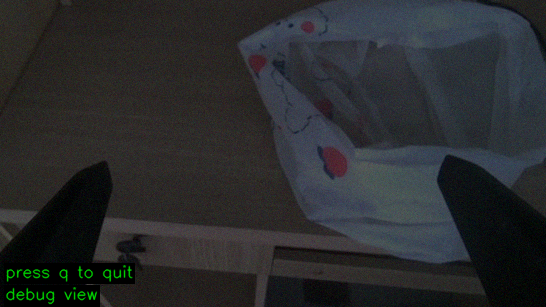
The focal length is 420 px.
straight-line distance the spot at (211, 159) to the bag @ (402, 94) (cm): 23.5
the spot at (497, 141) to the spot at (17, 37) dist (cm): 53.6
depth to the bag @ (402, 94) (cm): 50.2
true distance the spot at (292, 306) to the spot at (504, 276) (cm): 98.0
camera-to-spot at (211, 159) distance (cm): 42.5
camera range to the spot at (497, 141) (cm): 44.5
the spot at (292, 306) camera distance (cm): 101.5
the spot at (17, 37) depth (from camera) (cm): 47.2
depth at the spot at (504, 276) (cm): 10.0
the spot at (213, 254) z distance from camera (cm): 46.6
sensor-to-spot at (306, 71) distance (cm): 49.1
